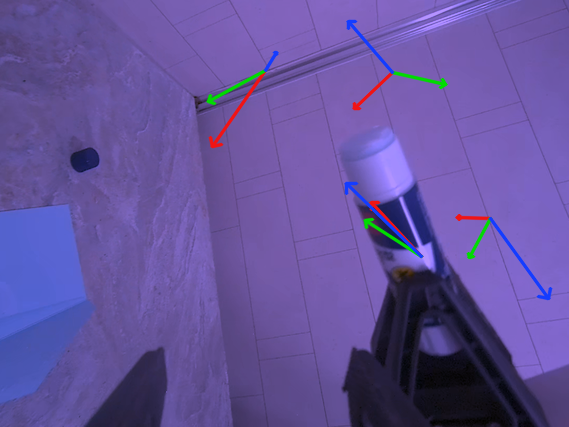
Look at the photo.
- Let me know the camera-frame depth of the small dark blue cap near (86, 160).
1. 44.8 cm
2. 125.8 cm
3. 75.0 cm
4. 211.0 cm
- 1. 44.8 cm
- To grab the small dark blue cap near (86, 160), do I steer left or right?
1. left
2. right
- 1. left
